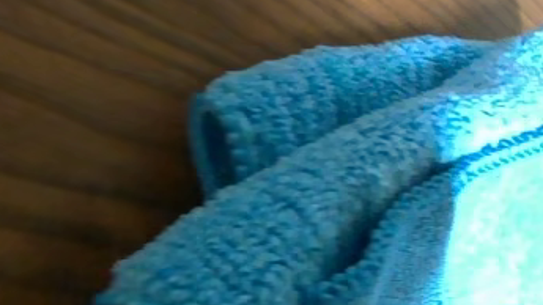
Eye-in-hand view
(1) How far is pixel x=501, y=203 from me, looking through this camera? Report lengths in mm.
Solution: around 116 millimetres
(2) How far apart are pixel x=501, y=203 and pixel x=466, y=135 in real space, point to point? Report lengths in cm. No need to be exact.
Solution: around 2 centimetres
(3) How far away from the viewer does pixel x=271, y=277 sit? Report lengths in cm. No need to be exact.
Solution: around 7 centimetres
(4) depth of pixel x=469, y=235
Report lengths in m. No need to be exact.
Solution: around 0.11 metres
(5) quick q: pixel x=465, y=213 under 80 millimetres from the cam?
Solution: no
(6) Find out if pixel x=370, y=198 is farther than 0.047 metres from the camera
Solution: yes
